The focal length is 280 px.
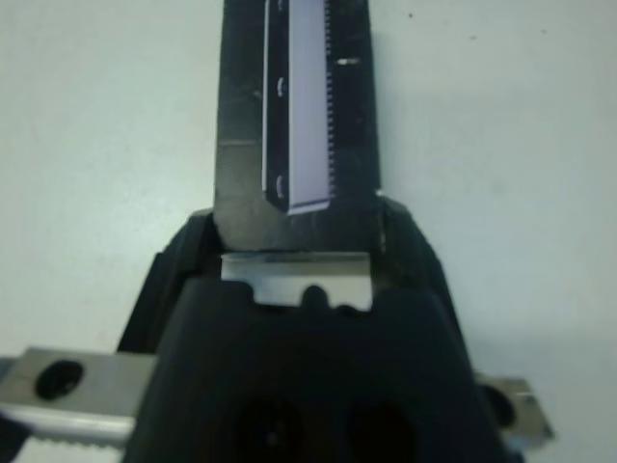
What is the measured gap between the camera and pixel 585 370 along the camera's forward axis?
0.114 meters

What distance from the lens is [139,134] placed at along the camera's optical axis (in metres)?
0.147

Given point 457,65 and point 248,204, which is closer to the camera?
point 248,204

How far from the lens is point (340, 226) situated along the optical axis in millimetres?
96

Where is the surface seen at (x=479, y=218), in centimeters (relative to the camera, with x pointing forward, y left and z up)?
(13.0, -8.5, 0.7)

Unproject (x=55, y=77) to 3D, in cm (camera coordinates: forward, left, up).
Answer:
(15.8, 13.6, 8.8)

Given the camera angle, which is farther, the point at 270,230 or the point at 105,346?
the point at 105,346

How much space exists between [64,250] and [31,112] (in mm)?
85

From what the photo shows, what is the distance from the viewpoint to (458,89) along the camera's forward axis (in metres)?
0.144

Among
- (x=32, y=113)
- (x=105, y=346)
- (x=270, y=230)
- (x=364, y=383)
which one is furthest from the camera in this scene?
(x=32, y=113)

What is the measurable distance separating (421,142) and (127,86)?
6.20 inches

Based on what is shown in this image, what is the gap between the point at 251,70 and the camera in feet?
0.358

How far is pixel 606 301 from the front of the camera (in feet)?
0.393

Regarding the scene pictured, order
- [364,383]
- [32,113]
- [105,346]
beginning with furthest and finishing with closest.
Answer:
[32,113]
[105,346]
[364,383]

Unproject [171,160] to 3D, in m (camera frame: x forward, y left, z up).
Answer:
(0.143, 0.062, 0.037)

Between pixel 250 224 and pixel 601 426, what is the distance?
0.166m

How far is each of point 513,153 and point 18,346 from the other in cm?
24.9

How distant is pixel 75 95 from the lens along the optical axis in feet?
0.505

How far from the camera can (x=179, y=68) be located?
155 millimetres

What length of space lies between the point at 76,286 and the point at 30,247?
34mm

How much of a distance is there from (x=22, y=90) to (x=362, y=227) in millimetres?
205

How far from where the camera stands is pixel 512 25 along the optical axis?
0.494 ft

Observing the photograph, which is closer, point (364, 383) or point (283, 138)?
point (364, 383)
